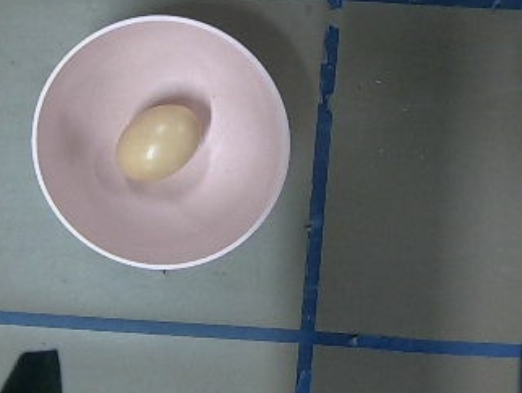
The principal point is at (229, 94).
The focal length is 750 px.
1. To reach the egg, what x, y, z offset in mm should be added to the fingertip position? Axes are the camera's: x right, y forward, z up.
(-55, 306, 30)
